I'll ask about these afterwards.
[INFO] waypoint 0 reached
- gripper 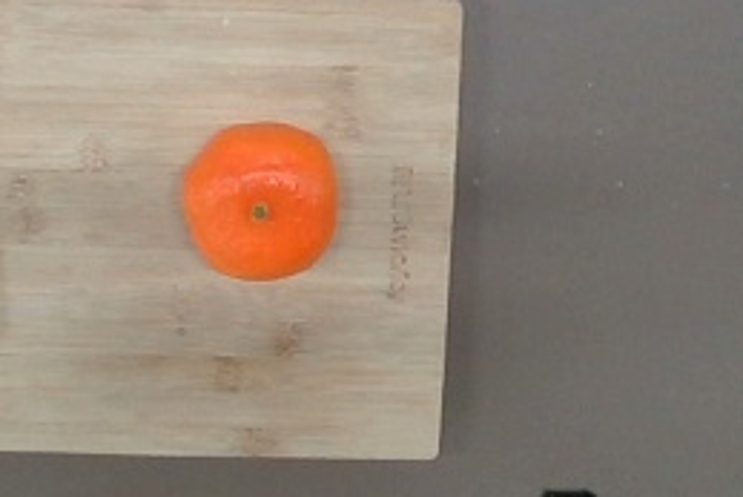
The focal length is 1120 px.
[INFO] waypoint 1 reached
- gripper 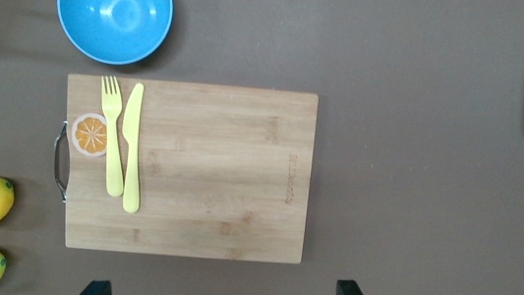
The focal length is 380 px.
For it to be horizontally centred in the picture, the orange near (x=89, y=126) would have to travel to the right.
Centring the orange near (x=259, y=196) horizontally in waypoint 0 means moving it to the right.
